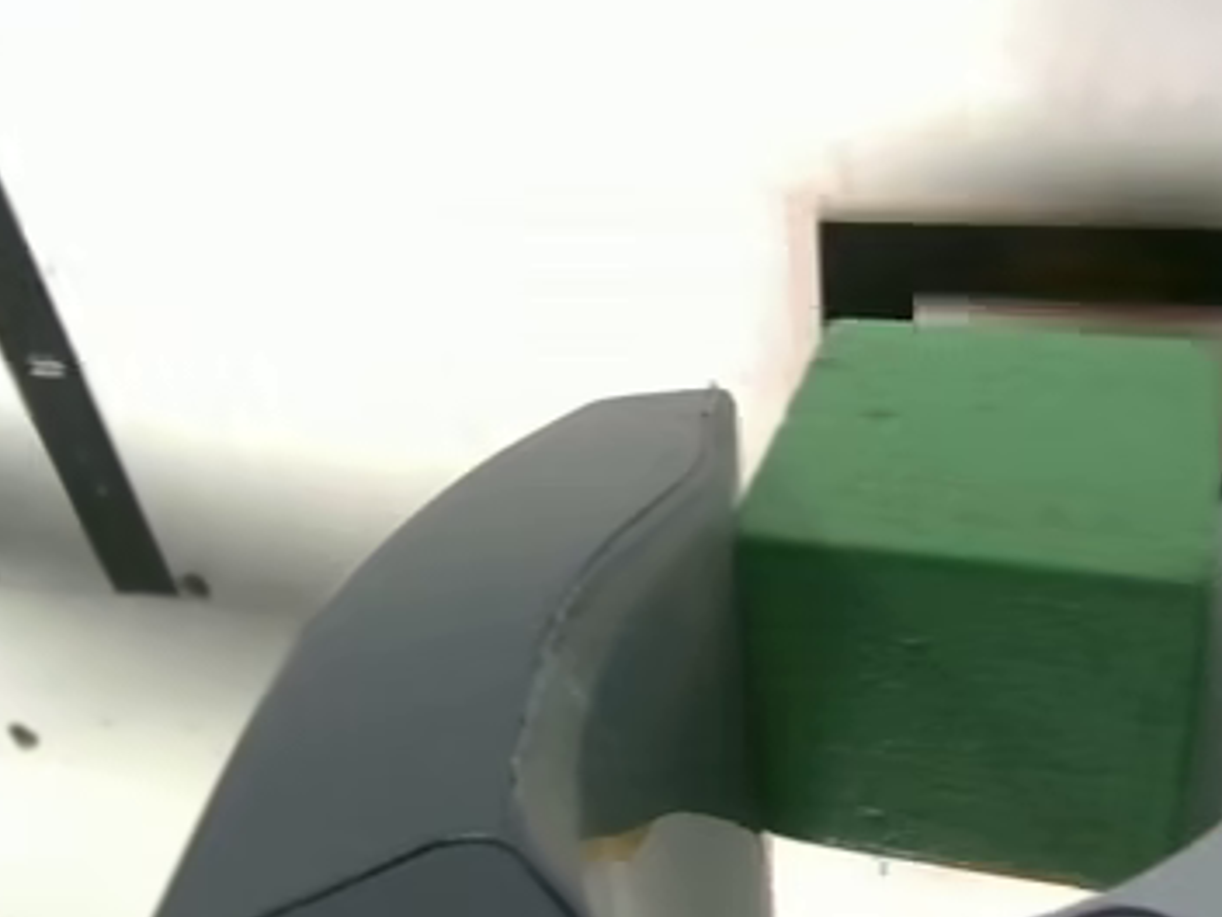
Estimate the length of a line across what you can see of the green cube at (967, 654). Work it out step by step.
True span ≈ 5.1 cm
Opposite edges: (951, 862), (994, 329)
Span in pixels = √((994 − 951)² + (862 − 329)²) = 535 px
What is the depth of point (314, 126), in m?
0.258
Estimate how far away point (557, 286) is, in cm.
26.9
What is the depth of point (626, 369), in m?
0.279
